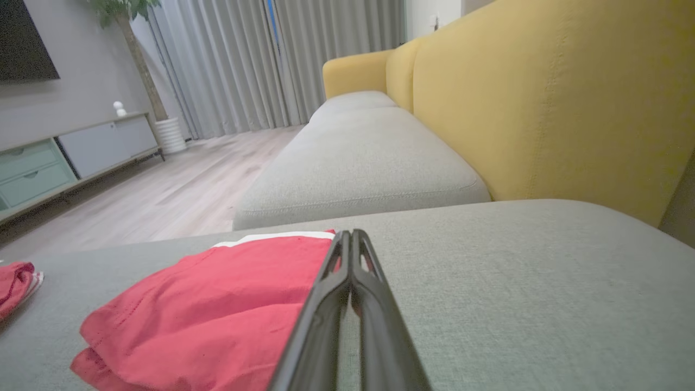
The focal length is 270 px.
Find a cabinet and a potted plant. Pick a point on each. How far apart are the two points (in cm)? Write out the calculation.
Cabinet: pixel (103, 144), depth ≈ 202.9 cm
Potted plant: pixel (170, 135), depth ≈ 278.8 cm
Difference in the image plane ≈ 29.7 cm
Depth difference = 278.8 - 202.9 = 75.9 cm
Total distance = sqrt(difference in the image plane^2 + depth difference^2) = sqrt(29.7^2 + 75.9^2) = 81.5 cm
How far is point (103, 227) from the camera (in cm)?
143.3
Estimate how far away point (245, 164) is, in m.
2.120
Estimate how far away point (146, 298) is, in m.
0.195
